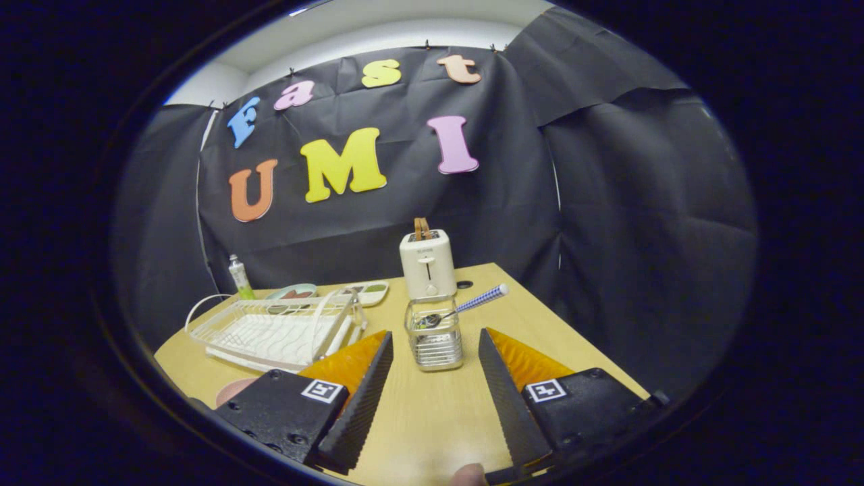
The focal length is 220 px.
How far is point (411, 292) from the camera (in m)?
0.506
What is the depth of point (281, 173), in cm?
70.1
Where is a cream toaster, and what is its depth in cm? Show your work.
Pixel: (424, 252)
Opposite edges: (403, 268), (452, 260)
Span in pixels = √((452 - 403)² + (268 - 260)²) = 50 px
Actual span ≈ 11.4 cm
Depth = focal length × actual span / span in pixels = 220 × 11.4 / 50 = 50.2 cm
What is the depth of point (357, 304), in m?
0.426
